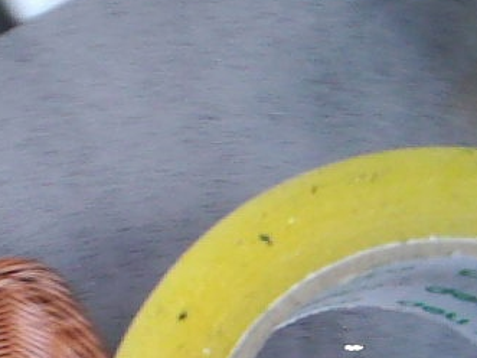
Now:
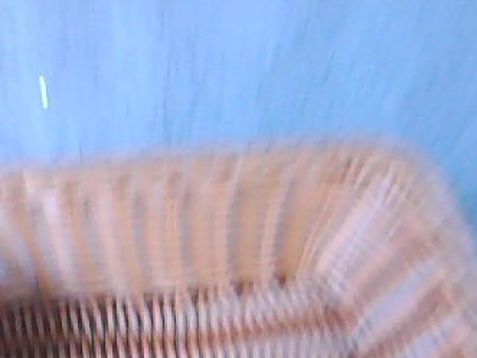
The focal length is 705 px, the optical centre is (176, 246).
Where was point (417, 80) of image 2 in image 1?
[94, 147]
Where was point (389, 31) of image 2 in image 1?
[62, 110]
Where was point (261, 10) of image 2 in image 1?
out of view
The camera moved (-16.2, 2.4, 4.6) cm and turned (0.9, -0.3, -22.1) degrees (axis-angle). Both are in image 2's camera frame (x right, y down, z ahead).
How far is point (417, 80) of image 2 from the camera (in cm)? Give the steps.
Match in image 1: (94, 147)
Lens distortion: small
With the camera's turn undone = (94, 147) rotated by (-0.9, 0.3, 22.1) degrees = (139, 135)
Shift in x = 139 - 417 = -278 px
Pixels from centre = 139 - 176 = -37 px
Depth = (focal length · move right - pixels from centre · move ahead) / shift = (705 · (-16.2) - (-37) · 4.6) / (-278) = (-11421 - (-170.2)) / (-278) = -11250.8 / (-278) = 40.5 cm
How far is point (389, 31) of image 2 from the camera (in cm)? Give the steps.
Match in image 1: (62, 110)
Lens distortion: small
With the camera's turn undone = (62, 110) rotated by (-0.9, 0.3, 22.1) degrees = (123, 89)
Shift in x = 123 - 389 = -266 px
Pixels from centre = 123 - 176 = -53 px
Depth = (focal length · move right - pixels from centre · move ahead) / shift = (705 · (-16.2) - (-53) · 4.6) / (-266) = (-11421 - (-243.8)) / (-266) = -11177.2 / (-266) = 42.0 cm
